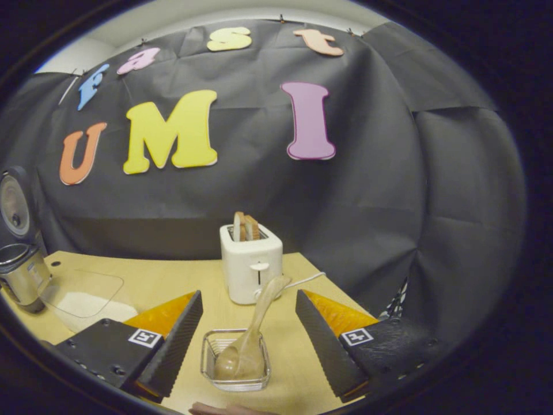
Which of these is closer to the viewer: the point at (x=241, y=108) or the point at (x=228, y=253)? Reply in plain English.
I'd say the point at (x=228, y=253).
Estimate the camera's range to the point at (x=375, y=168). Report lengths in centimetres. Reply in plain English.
It's about 57.3 cm away.
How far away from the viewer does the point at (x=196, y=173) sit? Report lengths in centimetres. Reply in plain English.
I'd estimate 53.2 cm.
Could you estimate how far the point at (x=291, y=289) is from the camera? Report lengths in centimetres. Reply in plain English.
It's roughly 42.7 cm from the lens.
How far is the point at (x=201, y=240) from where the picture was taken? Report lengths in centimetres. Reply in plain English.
Depth: 57.7 cm.
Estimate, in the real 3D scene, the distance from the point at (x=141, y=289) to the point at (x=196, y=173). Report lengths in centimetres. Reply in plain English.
Straight line: 41.6 cm.
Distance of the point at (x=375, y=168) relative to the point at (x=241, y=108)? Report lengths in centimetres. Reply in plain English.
~47.9 cm
